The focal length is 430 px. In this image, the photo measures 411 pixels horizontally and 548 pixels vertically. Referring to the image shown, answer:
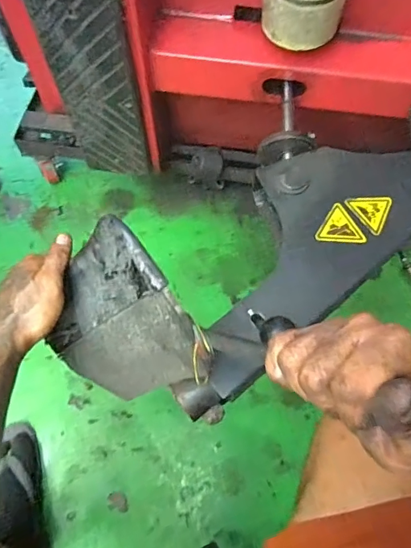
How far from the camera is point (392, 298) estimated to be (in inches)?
35.40

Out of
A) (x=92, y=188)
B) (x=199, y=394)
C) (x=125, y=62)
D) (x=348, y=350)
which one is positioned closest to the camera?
(x=348, y=350)

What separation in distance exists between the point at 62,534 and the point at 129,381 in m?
0.451

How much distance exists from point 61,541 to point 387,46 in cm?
97.0

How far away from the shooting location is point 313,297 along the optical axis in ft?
2.055

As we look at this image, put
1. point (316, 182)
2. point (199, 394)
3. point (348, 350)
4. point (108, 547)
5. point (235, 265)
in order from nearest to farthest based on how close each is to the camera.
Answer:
1. point (348, 350)
2. point (199, 394)
3. point (316, 182)
4. point (108, 547)
5. point (235, 265)

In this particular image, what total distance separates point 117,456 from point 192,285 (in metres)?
0.348

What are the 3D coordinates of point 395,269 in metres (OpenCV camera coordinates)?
(0.412, -0.012, 0.908)

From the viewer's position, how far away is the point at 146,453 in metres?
0.810

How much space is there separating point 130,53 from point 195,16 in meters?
0.150

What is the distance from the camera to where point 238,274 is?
92.9 centimetres

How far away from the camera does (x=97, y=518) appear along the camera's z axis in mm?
781

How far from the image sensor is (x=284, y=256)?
0.628 meters

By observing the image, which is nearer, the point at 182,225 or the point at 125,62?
the point at 125,62

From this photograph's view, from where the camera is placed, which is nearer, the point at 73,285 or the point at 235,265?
the point at 73,285

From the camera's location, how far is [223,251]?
95.8 cm

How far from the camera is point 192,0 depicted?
62.2cm

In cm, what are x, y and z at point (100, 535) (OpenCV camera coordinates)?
(-17.5, 43.2, 77.4)

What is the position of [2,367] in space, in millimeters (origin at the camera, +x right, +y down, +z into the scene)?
(-171, 77, 380)

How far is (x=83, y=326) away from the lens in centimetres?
48.0

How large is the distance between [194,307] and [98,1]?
58.3 centimetres

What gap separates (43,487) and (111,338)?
47.9 centimetres

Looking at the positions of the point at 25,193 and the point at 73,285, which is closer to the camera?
the point at 73,285
